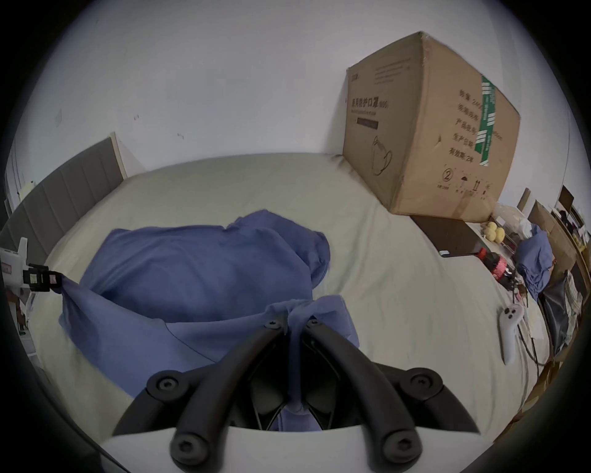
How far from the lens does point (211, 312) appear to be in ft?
0.696

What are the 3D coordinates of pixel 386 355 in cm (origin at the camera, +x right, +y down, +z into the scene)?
(11.8, 15.3, 17.3)

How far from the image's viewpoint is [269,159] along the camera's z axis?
75.9 cm

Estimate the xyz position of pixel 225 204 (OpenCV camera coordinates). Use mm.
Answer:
(-190, -87, 441)

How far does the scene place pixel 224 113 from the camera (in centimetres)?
72.5

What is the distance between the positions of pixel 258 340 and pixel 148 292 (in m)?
0.284

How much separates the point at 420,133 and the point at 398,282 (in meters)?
0.332

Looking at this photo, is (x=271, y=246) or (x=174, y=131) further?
(x=174, y=131)

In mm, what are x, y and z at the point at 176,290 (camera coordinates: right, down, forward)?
(-193, 86, 233)

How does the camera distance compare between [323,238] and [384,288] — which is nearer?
[384,288]

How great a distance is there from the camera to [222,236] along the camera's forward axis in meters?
0.321

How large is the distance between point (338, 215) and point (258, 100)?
757mm

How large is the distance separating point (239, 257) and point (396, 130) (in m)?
0.485

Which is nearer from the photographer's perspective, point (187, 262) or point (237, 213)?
point (187, 262)

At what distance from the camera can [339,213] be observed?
0.414 meters

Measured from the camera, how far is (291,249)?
0.914 ft

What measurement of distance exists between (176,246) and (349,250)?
1.123 ft

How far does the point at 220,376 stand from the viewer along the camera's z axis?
0.152 ft

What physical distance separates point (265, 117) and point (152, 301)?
90.9 cm

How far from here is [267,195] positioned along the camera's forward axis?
0.478 metres

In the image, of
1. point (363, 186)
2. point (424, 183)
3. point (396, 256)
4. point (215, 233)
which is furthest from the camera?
point (363, 186)

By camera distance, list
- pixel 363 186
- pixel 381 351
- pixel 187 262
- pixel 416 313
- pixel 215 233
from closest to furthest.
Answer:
pixel 381 351
pixel 416 313
pixel 187 262
pixel 215 233
pixel 363 186

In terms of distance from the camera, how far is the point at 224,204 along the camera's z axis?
0.441 meters
